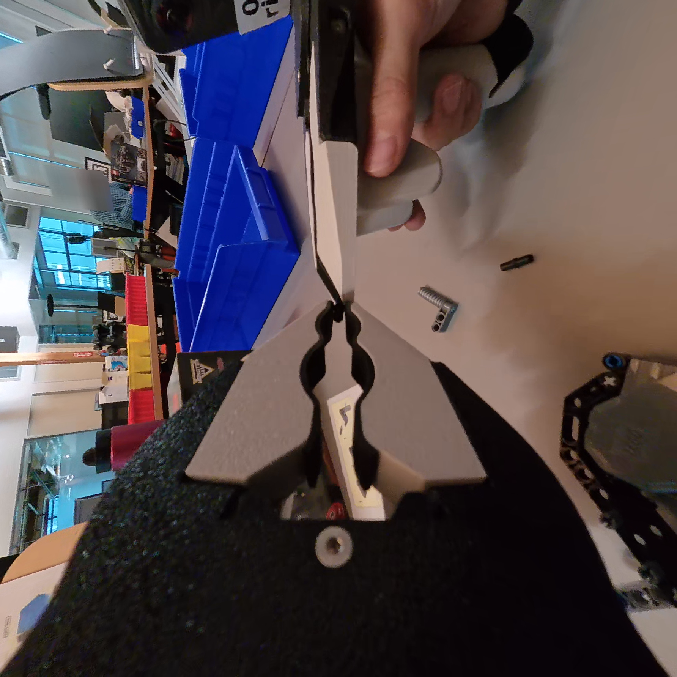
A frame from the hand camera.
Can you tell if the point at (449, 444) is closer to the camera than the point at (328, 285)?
Yes
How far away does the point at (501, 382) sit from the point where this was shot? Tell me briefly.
Close to 185 mm.
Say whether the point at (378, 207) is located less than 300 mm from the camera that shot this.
Yes
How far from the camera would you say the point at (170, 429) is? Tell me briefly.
Looks like 74 mm.
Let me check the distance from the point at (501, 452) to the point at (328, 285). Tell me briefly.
Somewhere around 105 mm.
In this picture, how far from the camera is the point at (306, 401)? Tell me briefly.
Looks like 82 mm.
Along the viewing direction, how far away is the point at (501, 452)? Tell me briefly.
Close to 70 mm.
